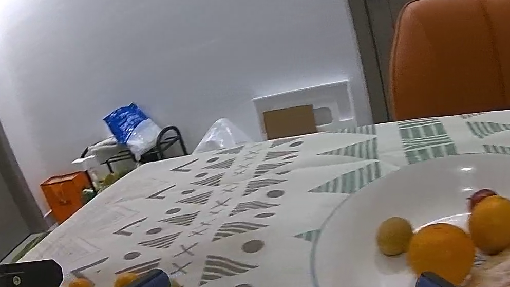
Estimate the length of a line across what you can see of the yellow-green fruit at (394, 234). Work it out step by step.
Real span ≈ 2.8 cm
Edges: (387, 256), (400, 217)
Span in the image = √((400 − 387)² + (256 − 217)²) = 41 px
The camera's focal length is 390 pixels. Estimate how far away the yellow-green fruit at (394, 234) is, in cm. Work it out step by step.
Depth = focal length × real span / span in the image = 390 × 2.8 / 41 = 26.6 cm
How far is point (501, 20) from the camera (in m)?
0.636
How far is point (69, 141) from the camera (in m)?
2.232
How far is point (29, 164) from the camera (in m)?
2.358
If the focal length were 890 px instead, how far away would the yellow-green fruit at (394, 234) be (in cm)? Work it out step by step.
Depth = focal length × real span / span in the image = 890 × 2.8 / 41 = 60.8 cm
